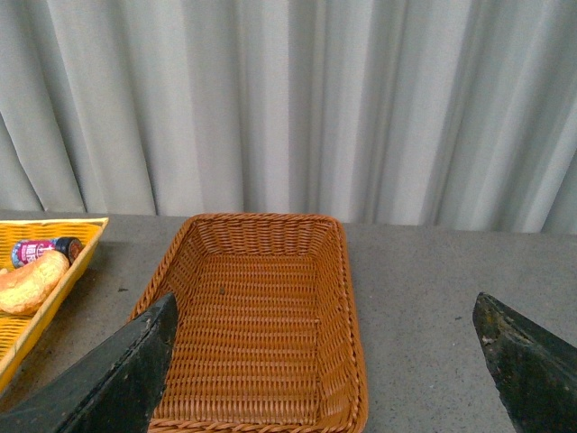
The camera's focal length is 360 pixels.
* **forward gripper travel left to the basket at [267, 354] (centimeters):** 20.1
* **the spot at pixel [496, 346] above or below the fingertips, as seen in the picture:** below
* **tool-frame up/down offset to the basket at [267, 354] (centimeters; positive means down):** +26.5
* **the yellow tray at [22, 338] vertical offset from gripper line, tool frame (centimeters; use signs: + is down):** +22.8
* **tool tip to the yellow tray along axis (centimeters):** 18.7
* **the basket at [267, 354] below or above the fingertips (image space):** below
